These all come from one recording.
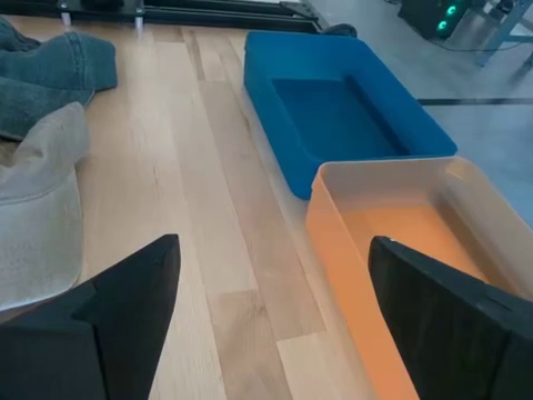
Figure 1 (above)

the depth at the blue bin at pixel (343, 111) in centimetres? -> Roughly 52.8 cm
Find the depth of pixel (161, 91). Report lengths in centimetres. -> Roughly 46.5 cm
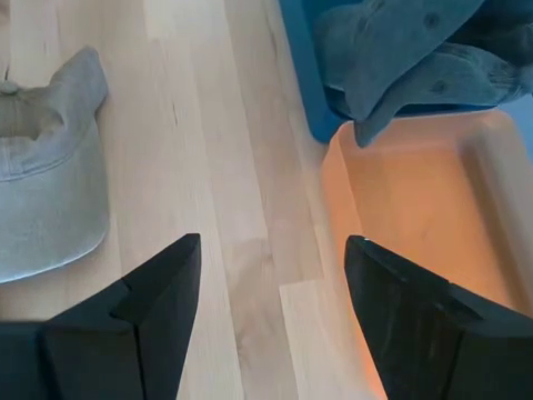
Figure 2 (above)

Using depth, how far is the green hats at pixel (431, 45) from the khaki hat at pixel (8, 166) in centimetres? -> Roughly 32.1 cm
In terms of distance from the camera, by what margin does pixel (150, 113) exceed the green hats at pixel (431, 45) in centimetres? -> Roughly 10.4 cm
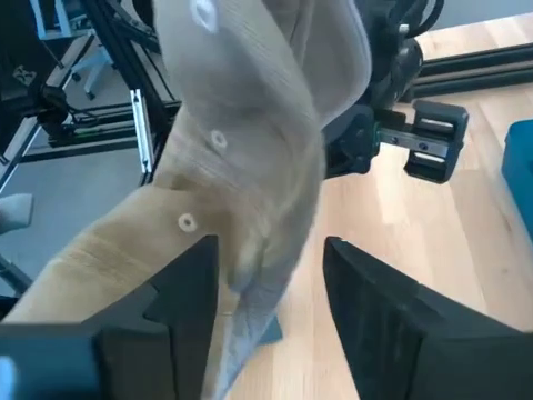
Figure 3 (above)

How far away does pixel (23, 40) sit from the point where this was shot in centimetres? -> Roughly 68.0 cm
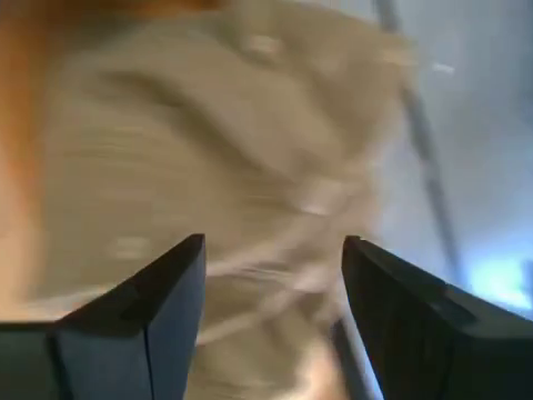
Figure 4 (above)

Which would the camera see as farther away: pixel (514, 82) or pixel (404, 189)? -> Pixel (514, 82)
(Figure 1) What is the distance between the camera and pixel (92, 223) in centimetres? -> Roughly 31.9 cm
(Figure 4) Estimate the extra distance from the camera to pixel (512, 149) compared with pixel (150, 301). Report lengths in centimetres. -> Roughly 207.1 cm
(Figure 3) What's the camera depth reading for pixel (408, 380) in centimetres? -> Roughly 6.9 cm
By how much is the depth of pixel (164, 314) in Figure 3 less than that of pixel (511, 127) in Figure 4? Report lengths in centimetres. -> 205.5 cm
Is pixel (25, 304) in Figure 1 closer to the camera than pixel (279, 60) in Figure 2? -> Yes
